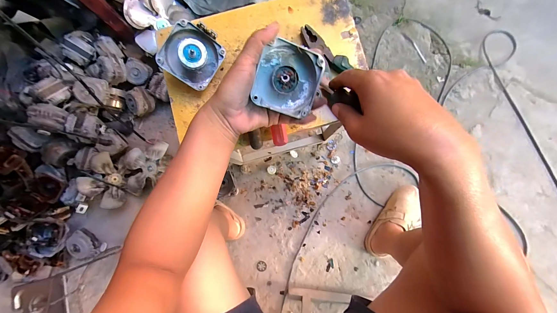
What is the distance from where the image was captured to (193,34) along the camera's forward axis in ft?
1.228

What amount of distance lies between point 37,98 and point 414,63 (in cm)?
117.9

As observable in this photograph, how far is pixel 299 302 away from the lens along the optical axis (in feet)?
2.434

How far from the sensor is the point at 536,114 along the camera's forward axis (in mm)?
757

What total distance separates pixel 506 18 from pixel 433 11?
24.3cm

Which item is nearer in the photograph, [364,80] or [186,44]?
[364,80]

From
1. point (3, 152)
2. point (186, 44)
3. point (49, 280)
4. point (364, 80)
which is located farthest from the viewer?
point (49, 280)

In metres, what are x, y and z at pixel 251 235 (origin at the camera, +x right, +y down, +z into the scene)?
(-0.090, 0.263, 0.787)

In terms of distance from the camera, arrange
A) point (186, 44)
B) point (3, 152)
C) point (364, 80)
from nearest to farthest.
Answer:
point (364, 80), point (186, 44), point (3, 152)

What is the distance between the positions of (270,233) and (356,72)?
0.647m

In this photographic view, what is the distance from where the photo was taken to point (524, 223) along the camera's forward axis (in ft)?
2.377

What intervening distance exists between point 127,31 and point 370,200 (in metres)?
0.986

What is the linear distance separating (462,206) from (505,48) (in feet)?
3.198

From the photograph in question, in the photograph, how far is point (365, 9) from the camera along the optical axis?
0.894 meters

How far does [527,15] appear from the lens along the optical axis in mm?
828

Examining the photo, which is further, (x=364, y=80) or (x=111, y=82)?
(x=111, y=82)

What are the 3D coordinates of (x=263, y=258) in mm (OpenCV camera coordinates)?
(-49, 332, 770)

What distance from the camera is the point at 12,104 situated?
2.587ft

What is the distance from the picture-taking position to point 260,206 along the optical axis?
79.2 cm

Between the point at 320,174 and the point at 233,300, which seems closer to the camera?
the point at 233,300

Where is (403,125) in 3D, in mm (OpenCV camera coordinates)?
(104, -26, 196)

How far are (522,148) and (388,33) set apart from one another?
56.3cm

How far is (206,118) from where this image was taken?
0.279m
